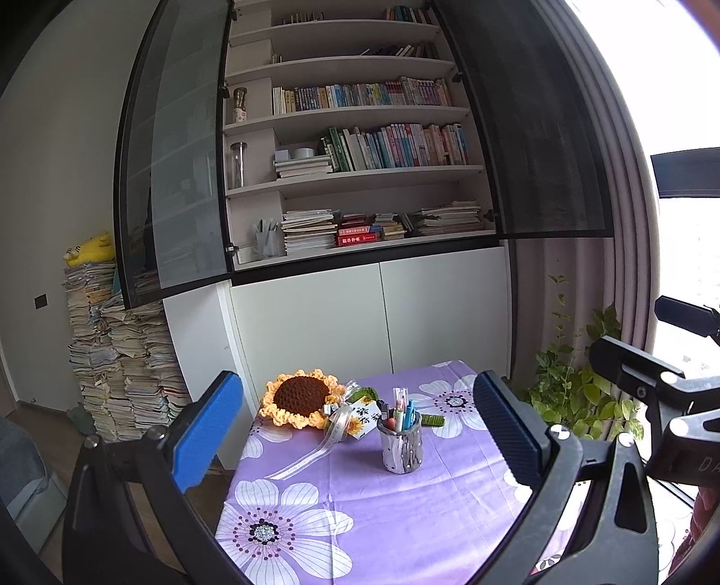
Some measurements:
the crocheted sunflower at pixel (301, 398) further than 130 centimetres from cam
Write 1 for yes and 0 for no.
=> 0
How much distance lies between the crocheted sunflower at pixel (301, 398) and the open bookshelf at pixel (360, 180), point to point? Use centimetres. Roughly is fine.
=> It comes to 81 centimetres.
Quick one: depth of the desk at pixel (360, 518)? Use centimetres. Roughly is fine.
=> The camera is 31 centimetres from the desk at pixel (360, 518).
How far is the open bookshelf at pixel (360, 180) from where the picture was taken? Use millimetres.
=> Its depth is about 1011 millimetres.
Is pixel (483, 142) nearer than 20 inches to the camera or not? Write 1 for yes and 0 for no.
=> 0
